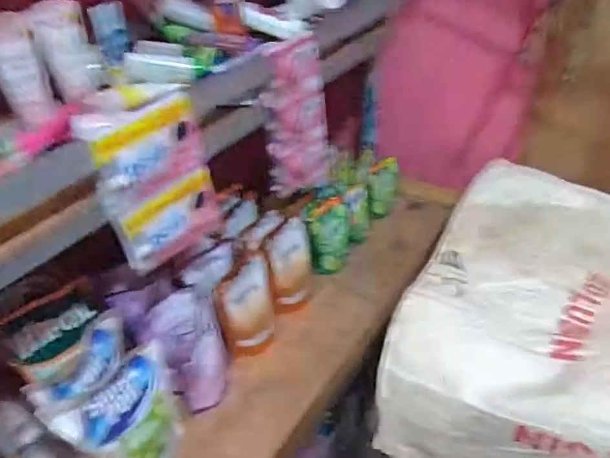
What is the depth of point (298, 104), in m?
0.770
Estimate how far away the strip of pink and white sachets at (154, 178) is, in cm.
59.7
